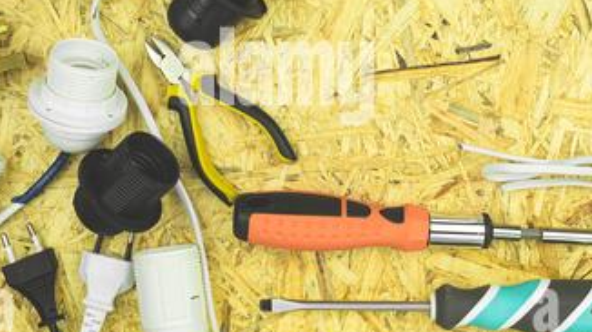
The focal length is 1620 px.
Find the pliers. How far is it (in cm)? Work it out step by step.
Position in the image: (191, 122)
Endpoints: (148, 40), (238, 193)
Span in pixels = √((238 - 148)² + (193 - 40)²) = 178 px
Actual span ≈ 10.5 cm
Depth = focal length × actual span / span in pixels = 1620 × 10.5 / 178 = 95.6 cm
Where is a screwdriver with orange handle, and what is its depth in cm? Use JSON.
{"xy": [373, 224], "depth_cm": 93.5}
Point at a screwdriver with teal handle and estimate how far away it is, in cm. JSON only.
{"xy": [503, 305], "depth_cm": 92.3}
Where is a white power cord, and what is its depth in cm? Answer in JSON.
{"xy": [180, 187], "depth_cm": 94.8}
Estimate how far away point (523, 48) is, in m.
0.969
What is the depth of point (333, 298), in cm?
95.7
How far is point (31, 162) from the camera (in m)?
0.968
